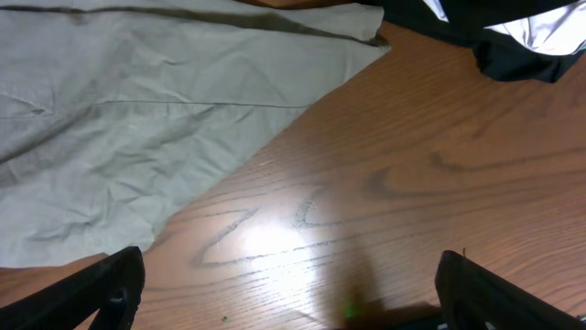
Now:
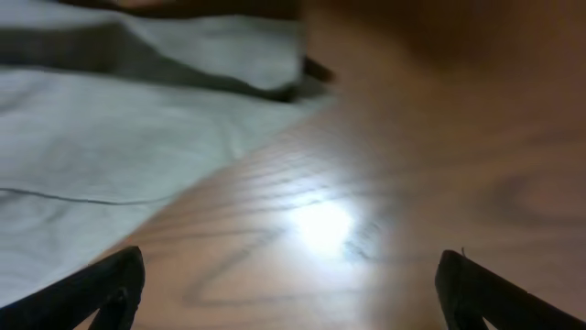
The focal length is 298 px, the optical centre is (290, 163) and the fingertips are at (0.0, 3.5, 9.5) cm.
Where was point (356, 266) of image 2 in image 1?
[301, 229]
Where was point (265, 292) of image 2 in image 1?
[245, 254]
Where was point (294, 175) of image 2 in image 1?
[263, 174]
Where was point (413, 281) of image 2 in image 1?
[337, 238]
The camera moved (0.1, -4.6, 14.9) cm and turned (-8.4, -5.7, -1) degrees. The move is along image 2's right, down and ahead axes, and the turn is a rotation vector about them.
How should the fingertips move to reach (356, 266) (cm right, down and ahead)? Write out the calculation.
Same point in image 1: (301, 229)
Lens distortion: small
Corrected for the turn = (301, 229) rotated by (8.4, 5.7, 1) degrees = (330, 185)
Disparity in y = 185 - 266 = -81 px
Pixels from centre = 185 - 163 = 22 px
Depth = (focal length * move down - pixels from centre * move ahead) / disparity = (298 * (-4.6) - 22 * 14.9) / (-81) = (-1370.8 - 327.8) / (-81) = -1698.6 / (-81) = 21.0 cm
Right of the camera = (x - centre x) * depth / focal length = (356 - 290) * 21.0 / 298 = 4.7 cm
Down from the camera = (y - centre y) * depth / focal length = (266 - 163) * 21.0 / 298 = 7.3 cm
From the fingertips = (right, down, depth) - fingertips = (4.7, 7.3, 21.0) - (0.0, 3.5, 9.5) = (4.7, 3.8, 11.5) cm
Would the fingertips close on that exact spot? no
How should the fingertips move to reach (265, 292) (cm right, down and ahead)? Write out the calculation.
Same point in image 1: (245, 254)
Lens distortion: small
Corrected for the turn = (245, 254) rotated by (8.4, 5.7, 1) degrees = (275, 207)
Disparity in y = 207 - 292 = -85 px
Pixels from centre = 207 - 163 = 44 px
Depth = (focal length * move down - pixels from centre * move ahead) / disparity = (298 * (-4.6) - 44 * 14.9) / (-85) = (-1370.8 - 655.6) / (-85) = -2026.4 / (-85) = 23.8 cm
Right of the camera = (x - centre x) * depth / focal length = (265 - 290) * 23.8 / 298 = -2.0 cm
Down from the camera = (y - centre y) * depth / focal length = (292 - 163) * 23.8 / 298 = 10.3 cm
From the fingertips = (right, down, depth) - fingertips = (-2.0, 10.3, 23.8) - (0.0, 3.5, 9.5) = (-2.0, 6.8, 14.3) cm
Would the fingertips close on that exact spot? no
